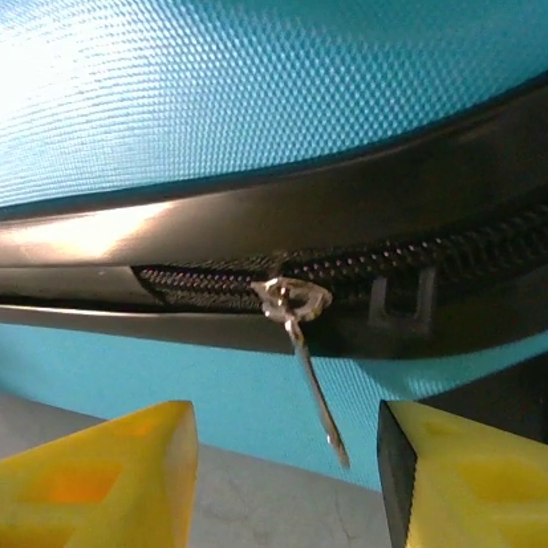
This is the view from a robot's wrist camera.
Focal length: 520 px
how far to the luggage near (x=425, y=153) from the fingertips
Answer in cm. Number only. 5.4
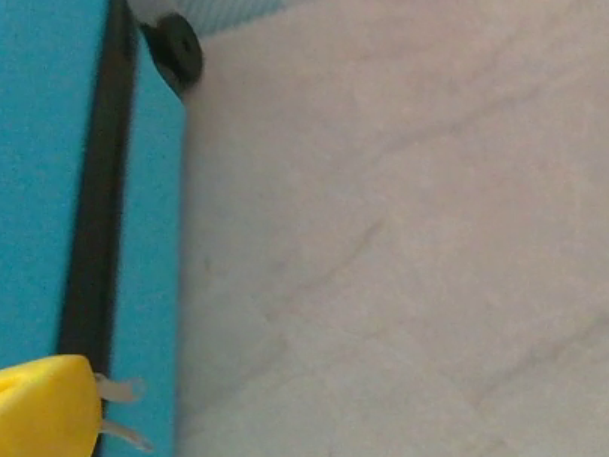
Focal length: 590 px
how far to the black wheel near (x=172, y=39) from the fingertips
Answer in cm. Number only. 43.9
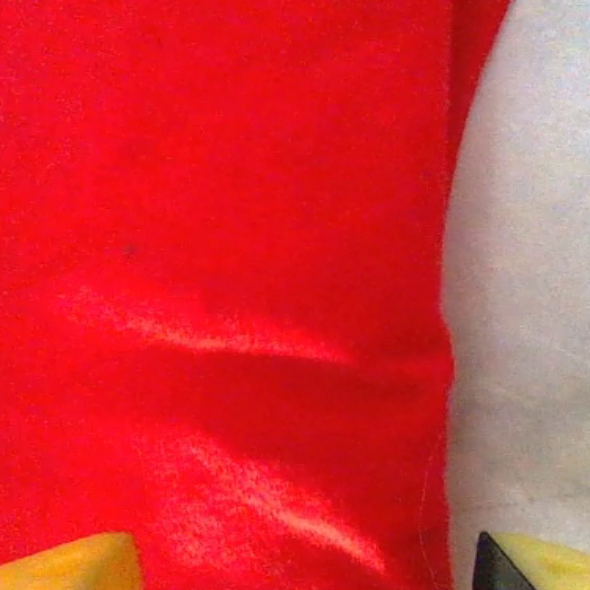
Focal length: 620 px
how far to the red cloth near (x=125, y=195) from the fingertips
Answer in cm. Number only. 7.6
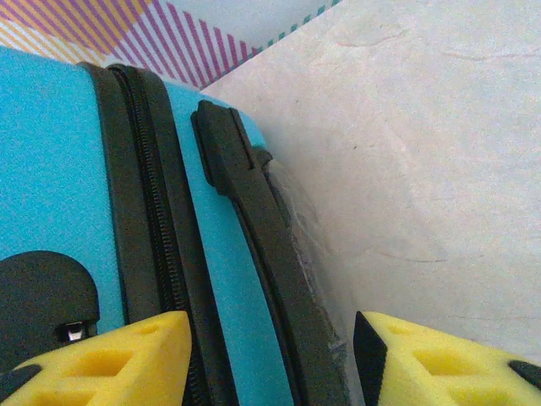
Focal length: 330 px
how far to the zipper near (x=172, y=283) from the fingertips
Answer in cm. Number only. 4.5
